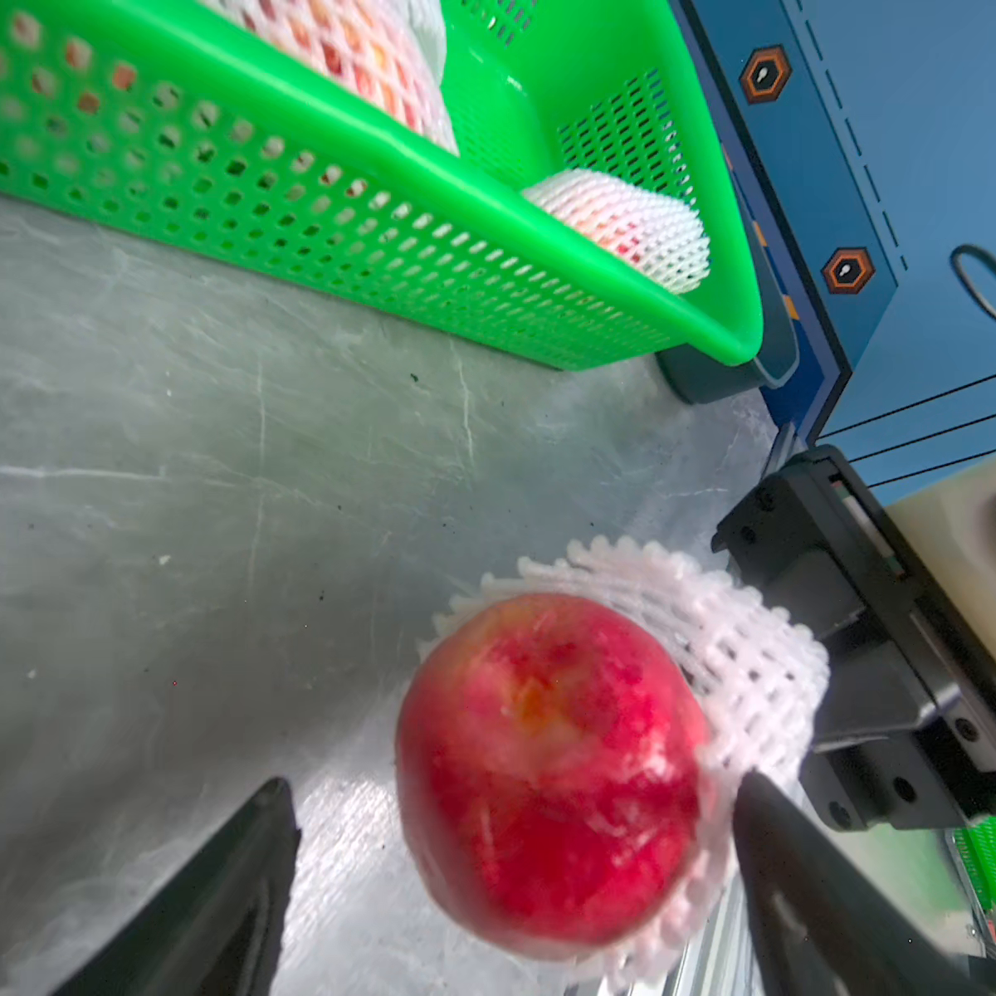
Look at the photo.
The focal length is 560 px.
The width across the apple at column 550, row 734 works out to 0.051 meters.
The segment joining the green basket at column 135, row 115 and the apple at column 550, row 734 has a length of 0.147 meters.
